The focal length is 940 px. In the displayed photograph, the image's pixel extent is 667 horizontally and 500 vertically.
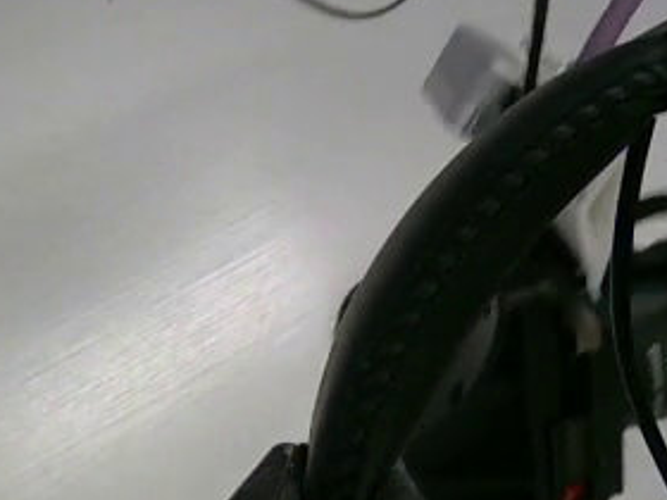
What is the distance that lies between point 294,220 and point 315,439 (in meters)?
0.429

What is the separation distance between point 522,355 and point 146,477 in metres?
0.251

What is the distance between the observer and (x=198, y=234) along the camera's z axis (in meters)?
0.524

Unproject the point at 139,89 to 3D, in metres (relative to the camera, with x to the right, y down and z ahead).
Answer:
(-0.110, -0.090, 0.553)

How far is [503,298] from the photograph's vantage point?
0.884 feet

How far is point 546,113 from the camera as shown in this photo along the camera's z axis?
113 millimetres

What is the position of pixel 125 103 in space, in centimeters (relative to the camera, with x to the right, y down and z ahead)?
(-11.7, -8.1, 54.7)

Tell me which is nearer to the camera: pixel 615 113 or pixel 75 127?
pixel 615 113

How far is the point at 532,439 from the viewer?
11.32 inches

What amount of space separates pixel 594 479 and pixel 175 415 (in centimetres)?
24.6

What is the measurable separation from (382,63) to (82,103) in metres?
0.189

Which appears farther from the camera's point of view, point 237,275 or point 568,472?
point 237,275

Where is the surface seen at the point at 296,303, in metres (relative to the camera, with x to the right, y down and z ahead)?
(-0.020, 0.031, 0.521)

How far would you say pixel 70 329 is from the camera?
48.2 centimetres

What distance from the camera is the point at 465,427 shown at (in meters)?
0.293

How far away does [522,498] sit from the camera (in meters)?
0.302

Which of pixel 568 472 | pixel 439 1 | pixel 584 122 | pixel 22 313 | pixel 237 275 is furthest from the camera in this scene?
pixel 439 1

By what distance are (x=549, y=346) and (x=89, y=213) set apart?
312 mm

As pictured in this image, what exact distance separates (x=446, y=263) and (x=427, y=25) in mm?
544

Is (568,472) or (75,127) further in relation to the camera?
(75,127)

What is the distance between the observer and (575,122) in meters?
0.112

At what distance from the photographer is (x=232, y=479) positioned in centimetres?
46.9

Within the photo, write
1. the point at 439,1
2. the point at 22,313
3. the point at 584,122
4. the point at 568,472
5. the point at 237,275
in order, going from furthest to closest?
the point at 439,1, the point at 237,275, the point at 22,313, the point at 568,472, the point at 584,122
